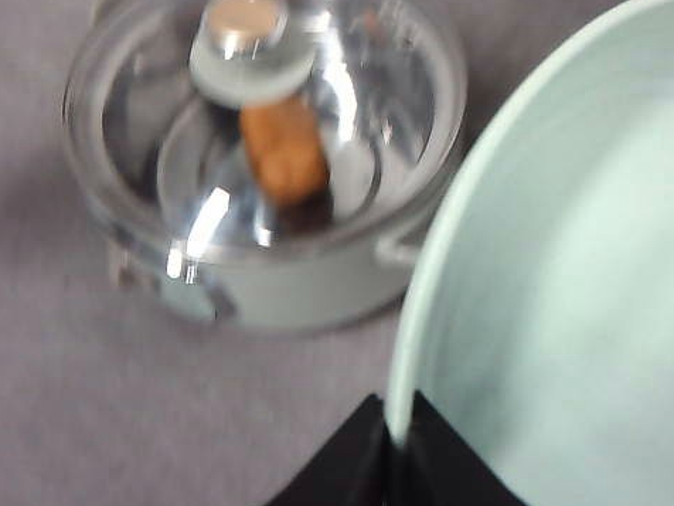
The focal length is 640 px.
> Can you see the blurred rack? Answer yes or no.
No.
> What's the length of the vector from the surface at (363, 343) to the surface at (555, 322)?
0.309 meters.
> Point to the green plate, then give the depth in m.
(636, 335), 0.163 meters
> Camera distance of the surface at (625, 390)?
0.162 meters.
